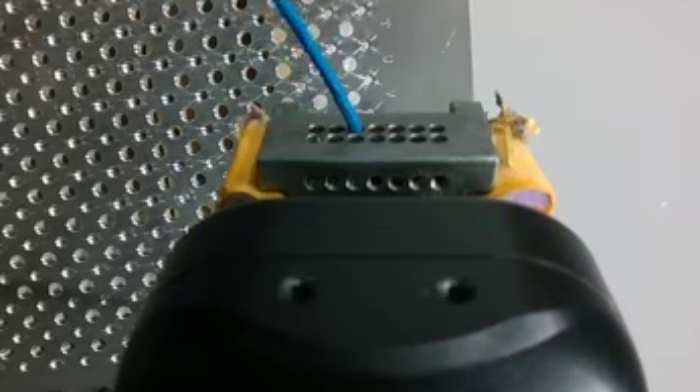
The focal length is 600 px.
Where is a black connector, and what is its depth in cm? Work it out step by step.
Pixel: (377, 156)
Endpoints: (261, 148), (494, 148)
Apparent span = 494 − 261 = 233 px
True span ≈ 4.6 cm
Depth = focal length × true span / apparent span = 600 × 4.6 / 233 = 11.8 cm
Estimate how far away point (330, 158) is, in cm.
11.9
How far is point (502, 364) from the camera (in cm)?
7.1
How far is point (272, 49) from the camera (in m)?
0.36
